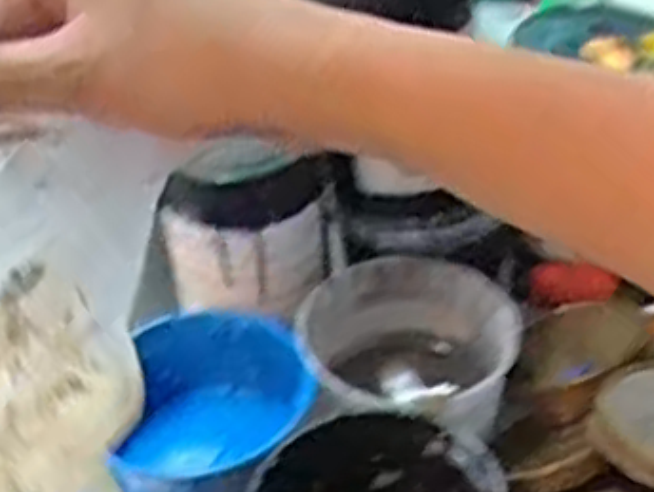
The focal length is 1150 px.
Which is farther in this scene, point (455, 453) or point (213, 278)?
point (213, 278)

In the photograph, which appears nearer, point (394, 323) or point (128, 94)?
point (128, 94)

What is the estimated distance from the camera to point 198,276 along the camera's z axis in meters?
0.702

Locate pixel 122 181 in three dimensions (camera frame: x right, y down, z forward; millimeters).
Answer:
(-68, -21, 394)

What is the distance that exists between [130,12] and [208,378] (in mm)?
365

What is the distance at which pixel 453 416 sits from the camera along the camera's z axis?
0.597 metres

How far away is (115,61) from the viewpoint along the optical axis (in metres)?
0.346

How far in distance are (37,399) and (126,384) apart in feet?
0.114

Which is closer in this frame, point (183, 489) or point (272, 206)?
point (183, 489)

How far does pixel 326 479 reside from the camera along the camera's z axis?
62.7cm

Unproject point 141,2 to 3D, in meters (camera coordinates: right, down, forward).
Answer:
(-0.053, -0.069, 0.343)

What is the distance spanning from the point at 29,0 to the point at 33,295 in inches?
3.86

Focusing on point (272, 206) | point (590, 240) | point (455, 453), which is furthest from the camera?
point (272, 206)

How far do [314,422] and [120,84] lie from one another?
301 millimetres

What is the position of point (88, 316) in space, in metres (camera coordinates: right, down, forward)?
(-0.082, 0.025, 0.403)

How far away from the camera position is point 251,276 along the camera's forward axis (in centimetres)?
68.6

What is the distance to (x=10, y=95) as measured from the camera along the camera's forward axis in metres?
0.350

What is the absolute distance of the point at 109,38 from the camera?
0.344m

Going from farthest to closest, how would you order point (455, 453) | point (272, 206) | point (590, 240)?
point (272, 206), point (455, 453), point (590, 240)

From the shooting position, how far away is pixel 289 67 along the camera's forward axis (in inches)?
13.48

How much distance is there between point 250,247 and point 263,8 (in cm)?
34.2

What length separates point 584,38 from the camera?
0.716 metres

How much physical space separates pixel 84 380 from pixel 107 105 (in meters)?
0.113
